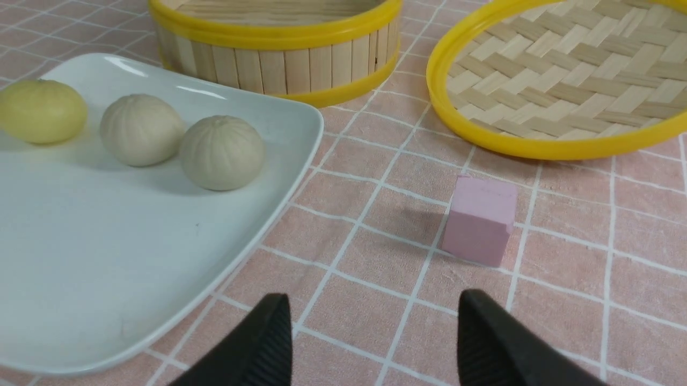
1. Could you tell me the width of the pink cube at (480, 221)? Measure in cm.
Roughly 3.4 cm.
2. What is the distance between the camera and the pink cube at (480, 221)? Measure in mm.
The camera is 265 mm from the pink cube at (480, 221).
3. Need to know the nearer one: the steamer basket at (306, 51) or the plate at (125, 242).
the plate
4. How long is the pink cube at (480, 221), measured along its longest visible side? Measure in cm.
4.9 cm end to end.
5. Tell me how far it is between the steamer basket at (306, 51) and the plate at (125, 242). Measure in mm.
Estimated: 189 mm.
